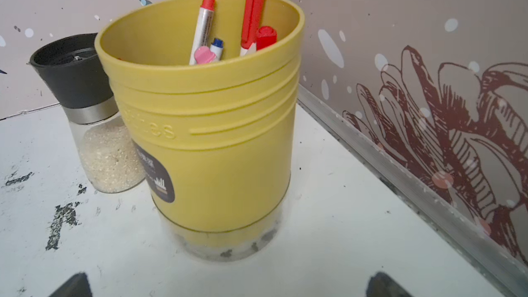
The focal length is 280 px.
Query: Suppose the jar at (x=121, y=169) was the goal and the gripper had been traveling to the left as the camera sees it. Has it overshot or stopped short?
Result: stopped short
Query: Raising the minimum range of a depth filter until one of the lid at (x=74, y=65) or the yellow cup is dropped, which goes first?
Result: the yellow cup
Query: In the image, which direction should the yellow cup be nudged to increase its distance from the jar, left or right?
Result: right
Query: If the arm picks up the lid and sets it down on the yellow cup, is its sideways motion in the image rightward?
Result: yes
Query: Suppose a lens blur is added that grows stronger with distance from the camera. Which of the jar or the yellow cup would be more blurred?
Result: the jar
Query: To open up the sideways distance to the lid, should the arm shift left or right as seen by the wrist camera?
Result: right
